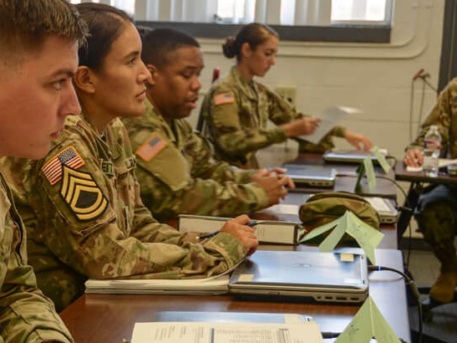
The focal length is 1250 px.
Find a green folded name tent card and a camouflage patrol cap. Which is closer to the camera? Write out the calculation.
Green folded name tent card: pixel (359, 342), depth ≈ 177.5 cm
Camouflage patrol cap: pixel (337, 208), depth ≈ 290.7 cm
Compare the depths: 177.5 < 290.7
Closer: green folded name tent card
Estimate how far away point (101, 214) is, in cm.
235.9
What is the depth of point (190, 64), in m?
3.541
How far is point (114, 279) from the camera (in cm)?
233.7
